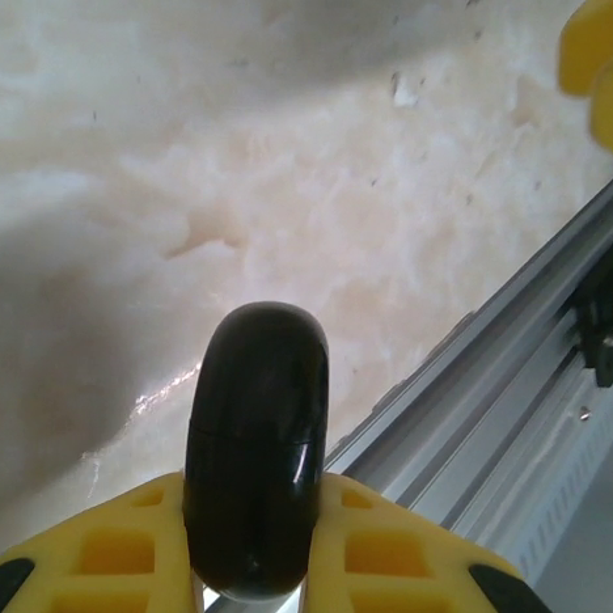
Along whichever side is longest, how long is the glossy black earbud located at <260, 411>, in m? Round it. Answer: Probably 0.04 m.
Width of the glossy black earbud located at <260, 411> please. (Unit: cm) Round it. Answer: Best guess: 2 cm.
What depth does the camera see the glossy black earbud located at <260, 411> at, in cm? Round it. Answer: Estimated at 7 cm.
